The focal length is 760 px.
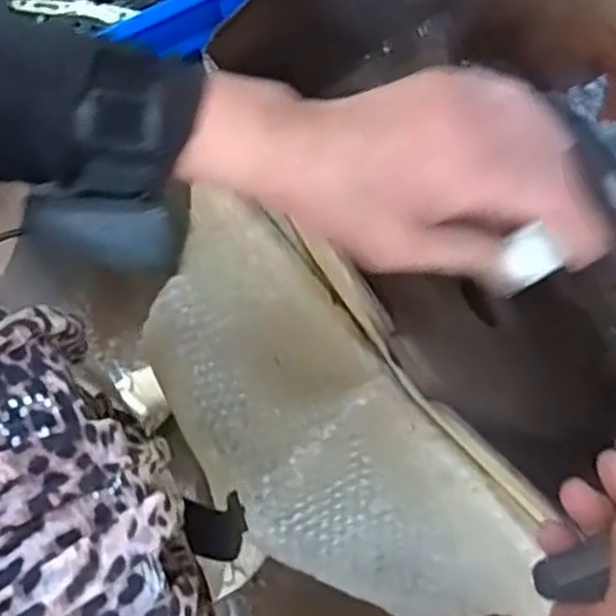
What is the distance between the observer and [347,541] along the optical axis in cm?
62.2

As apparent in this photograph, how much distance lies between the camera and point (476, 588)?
0.619 meters

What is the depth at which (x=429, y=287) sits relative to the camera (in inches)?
23.70

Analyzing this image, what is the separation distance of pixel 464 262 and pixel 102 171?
153mm

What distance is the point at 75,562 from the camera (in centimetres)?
21.2

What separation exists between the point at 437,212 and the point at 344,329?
26.4 centimetres

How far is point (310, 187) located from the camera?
0.307m

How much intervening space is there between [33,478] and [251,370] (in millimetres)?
391

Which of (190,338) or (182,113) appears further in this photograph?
(190,338)

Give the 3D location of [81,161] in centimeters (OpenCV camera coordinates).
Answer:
(-9.7, -6.2, 31.3)

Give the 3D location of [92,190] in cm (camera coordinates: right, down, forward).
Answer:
(-9.3, -5.1, 31.8)

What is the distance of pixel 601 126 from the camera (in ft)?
1.645

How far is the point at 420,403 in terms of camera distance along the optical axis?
516 millimetres

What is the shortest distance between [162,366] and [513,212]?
17.22 inches

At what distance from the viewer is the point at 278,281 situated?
56.2 centimetres

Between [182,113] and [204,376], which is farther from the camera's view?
[204,376]

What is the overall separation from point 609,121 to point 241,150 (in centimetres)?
29.9

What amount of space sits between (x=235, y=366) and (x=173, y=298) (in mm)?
92

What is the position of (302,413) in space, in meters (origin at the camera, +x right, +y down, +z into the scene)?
(-0.005, 0.073, 0.571)

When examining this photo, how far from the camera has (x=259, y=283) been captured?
0.571 metres
